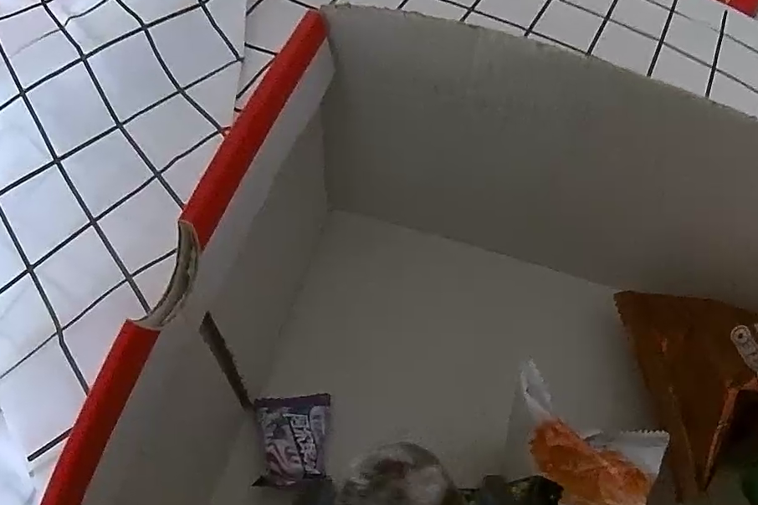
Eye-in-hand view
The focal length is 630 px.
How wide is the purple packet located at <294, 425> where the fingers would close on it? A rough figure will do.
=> 2 centimeters
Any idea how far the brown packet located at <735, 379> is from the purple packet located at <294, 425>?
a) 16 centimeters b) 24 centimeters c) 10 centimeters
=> a
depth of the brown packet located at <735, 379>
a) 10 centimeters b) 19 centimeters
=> b
